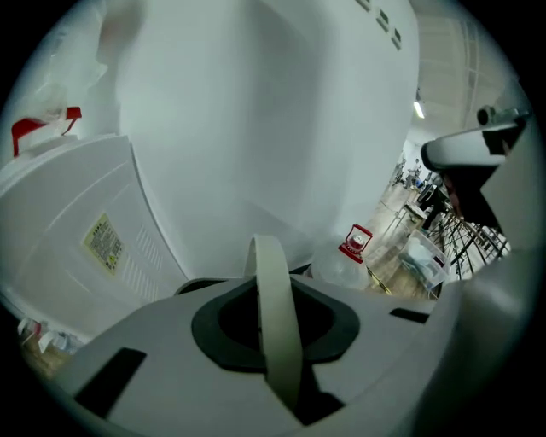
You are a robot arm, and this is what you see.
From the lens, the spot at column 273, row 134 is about 25.5 centimeters away.
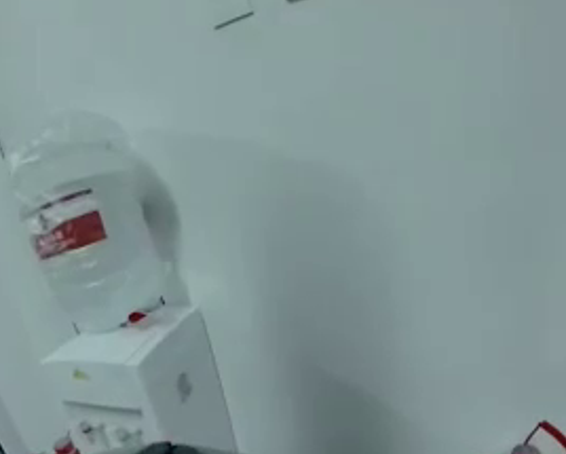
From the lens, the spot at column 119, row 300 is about 53.0 centimeters away.
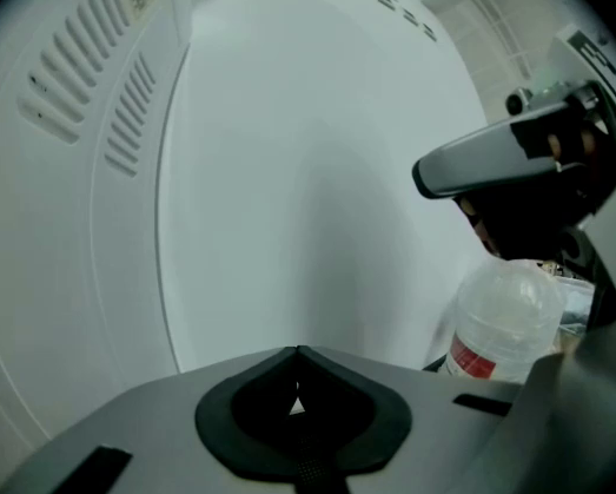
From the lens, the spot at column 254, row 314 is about 21.7 centimeters away.
